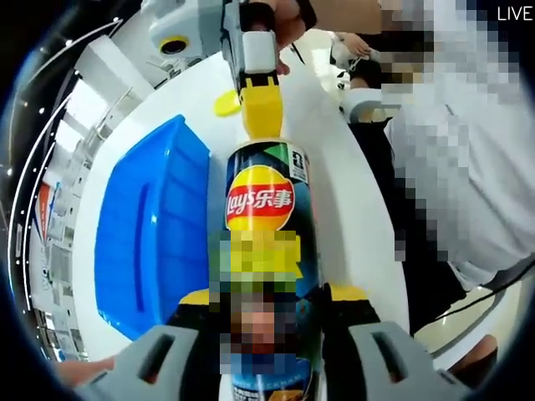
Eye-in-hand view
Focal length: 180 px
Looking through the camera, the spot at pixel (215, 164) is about 21.1 centimetres away.
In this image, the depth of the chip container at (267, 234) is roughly 9.0 centimetres.
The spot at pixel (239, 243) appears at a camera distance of 8.7 centimetres.
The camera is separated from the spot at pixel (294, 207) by 9.9 centimetres.
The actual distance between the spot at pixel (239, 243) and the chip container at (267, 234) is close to 1.5 centimetres.
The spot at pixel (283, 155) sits 10.7 centimetres from the camera.
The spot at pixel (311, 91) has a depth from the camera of 21.5 centimetres.
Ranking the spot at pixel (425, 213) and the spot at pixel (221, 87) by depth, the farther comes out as the spot at pixel (221, 87).
